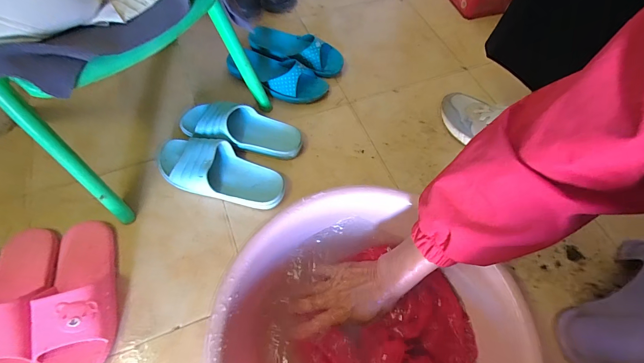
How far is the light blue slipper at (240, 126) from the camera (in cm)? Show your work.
Edge pixels: (182, 115), (302, 145)
Physical size across the view: about 22.8 cm
Size in the image = sqrt((302 - 182)^2 + (145 - 115)^2) = 124 px
Focal length: about 310 px
Distance from the camera = focal length * physical size / size in the image = 310 * 22.8 / 124 = 57.0 cm
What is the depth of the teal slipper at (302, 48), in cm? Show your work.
Edge pixels: (249, 32), (342, 67)
Physical size across the view: about 22.2 cm
Size in the image = sqrt((342 - 249)^2 + (67 - 32)^2) = 99 px
Distance from the camera = focal length * physical size / size in the image = 310 * 22.2 / 99 = 69.5 cm
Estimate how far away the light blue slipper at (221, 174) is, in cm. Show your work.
Edge pixels: (158, 153), (284, 185)
Physical size across the view: about 22.5 cm
Size in the image = sqrt((284 - 158)^2 + (185 - 153)^2) = 130 px
Distance from the camera = focal length * physical size / size in the image = 310 * 22.5 / 130 = 53.7 cm
